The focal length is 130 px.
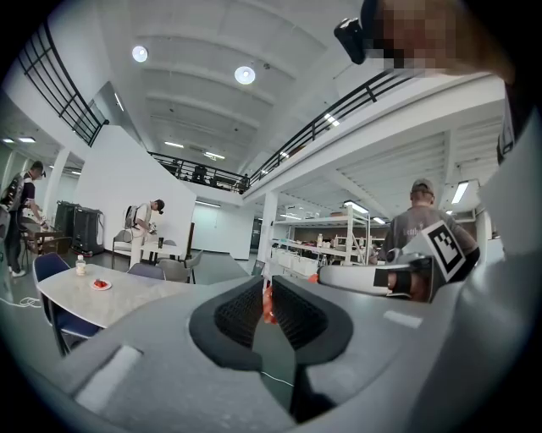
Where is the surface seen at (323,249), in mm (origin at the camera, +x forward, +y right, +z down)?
(1581, 699, 471)

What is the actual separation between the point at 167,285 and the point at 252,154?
617.3 cm

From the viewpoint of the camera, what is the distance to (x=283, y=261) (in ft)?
7.188

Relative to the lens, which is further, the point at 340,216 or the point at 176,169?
the point at 176,169

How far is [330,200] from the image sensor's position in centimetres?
383.3

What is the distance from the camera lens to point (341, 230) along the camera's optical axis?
630.8cm

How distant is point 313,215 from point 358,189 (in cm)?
142.7

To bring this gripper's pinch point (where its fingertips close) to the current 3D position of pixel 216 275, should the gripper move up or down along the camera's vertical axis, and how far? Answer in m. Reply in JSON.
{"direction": "down", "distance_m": 1.620}

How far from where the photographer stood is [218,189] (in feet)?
15.830

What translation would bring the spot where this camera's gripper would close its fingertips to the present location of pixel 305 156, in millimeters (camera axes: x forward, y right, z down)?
(1952, 602, -1052)

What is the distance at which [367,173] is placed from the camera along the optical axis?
83.44 inches

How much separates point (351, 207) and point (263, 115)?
18.355 ft

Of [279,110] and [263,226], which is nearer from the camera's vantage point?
[263,226]

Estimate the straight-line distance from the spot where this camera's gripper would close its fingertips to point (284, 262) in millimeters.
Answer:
2228

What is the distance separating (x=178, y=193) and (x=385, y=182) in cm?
502.5

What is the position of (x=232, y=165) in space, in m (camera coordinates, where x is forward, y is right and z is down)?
(8.274, -2.577, -3.379)

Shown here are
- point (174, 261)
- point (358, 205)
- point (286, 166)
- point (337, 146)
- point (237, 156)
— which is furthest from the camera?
point (237, 156)

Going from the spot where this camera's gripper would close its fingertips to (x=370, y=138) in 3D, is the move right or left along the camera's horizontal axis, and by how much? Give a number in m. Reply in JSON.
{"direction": "right", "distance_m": 1.179}

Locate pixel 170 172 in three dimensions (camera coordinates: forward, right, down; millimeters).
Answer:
(4176, -3926, -1676)

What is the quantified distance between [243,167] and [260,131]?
2.384 metres

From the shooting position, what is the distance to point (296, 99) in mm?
3073

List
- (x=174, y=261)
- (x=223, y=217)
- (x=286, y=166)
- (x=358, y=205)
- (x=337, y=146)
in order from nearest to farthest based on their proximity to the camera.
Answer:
(x=174, y=261), (x=337, y=146), (x=286, y=166), (x=358, y=205), (x=223, y=217)

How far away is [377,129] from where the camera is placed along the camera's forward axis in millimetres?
1067

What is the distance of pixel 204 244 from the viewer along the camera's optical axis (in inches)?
214.14

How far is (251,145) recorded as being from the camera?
6161 mm

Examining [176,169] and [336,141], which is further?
[176,169]

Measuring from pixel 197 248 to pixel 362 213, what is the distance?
640.2cm
